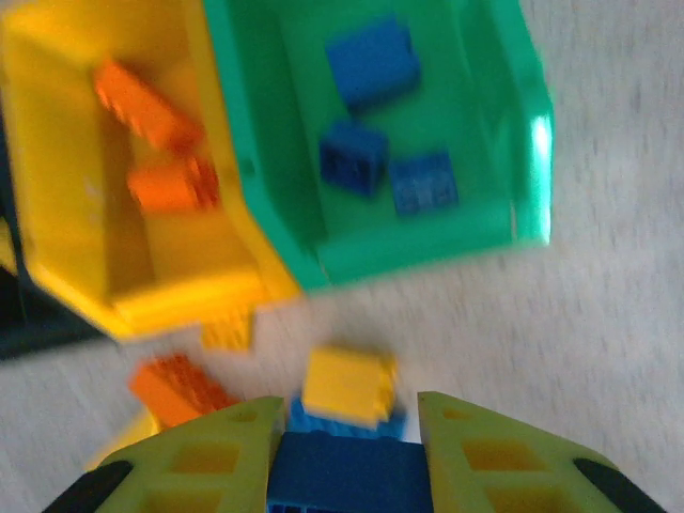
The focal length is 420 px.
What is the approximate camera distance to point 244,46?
18.6 cm

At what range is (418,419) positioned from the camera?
7.8 cm

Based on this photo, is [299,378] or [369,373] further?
[299,378]

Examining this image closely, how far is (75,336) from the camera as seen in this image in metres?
0.250

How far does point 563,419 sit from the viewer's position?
0.211 m

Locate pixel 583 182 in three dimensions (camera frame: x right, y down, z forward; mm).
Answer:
(122, -40, 211)

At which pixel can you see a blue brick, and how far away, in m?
(342, 475), 0.073 m

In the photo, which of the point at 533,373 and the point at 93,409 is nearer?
the point at 533,373

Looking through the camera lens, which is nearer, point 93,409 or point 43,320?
point 43,320

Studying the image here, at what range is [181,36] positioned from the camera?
0.247 m

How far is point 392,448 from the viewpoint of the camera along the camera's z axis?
76mm

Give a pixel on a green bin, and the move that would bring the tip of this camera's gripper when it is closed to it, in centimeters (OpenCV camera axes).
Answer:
[524,119], offset (6.3, -8.5, 5.5)

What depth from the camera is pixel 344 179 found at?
0.736 ft

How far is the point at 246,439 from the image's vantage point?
6.9 cm

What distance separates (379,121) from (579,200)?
0.113m

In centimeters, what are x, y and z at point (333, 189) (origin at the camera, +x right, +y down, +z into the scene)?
(-0.6, -4.1, 24.1)

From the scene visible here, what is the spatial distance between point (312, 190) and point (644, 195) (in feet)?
0.553

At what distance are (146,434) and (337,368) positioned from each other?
0.408 feet

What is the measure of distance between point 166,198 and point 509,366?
21.3cm
